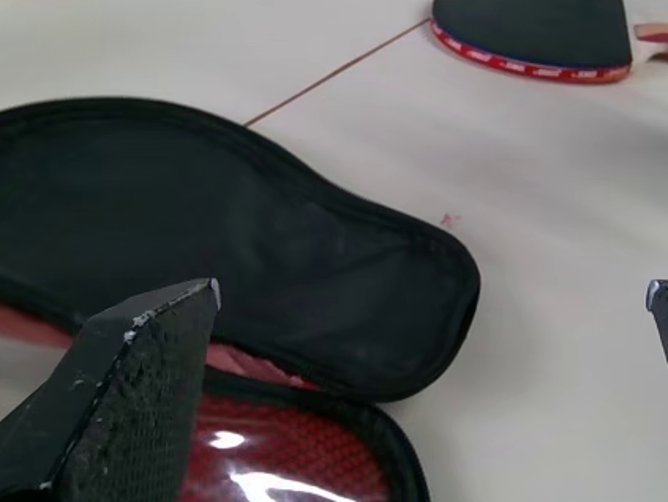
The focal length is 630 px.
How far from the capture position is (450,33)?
0.443 meters

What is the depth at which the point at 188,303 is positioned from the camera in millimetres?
91

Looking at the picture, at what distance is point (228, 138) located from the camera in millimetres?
335

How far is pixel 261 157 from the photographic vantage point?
32.8cm

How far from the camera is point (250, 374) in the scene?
218 mm

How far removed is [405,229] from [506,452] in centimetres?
11.4

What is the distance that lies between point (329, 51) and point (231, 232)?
19.3cm

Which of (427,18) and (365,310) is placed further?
(427,18)

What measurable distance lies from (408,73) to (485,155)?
100 mm

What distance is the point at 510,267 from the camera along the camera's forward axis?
284 millimetres

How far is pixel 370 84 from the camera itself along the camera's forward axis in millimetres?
401

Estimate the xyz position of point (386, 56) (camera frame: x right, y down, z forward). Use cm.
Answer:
(3.6, -13.5, 43.0)

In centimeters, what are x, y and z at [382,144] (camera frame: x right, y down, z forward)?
(2.8, -6.0, 35.1)

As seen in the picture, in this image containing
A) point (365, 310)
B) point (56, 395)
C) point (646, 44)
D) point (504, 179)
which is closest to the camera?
point (56, 395)

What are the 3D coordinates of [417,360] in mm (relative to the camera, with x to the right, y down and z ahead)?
(33, 43, 240)

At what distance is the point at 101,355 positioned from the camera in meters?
0.071

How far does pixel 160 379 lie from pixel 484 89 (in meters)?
0.366

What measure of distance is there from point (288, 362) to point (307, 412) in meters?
0.022

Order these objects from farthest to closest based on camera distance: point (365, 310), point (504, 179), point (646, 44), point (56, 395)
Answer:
point (646, 44), point (504, 179), point (365, 310), point (56, 395)

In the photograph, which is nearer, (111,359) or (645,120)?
(111,359)

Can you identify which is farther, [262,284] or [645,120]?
[645,120]

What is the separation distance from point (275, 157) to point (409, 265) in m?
0.099

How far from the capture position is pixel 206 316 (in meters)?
0.101
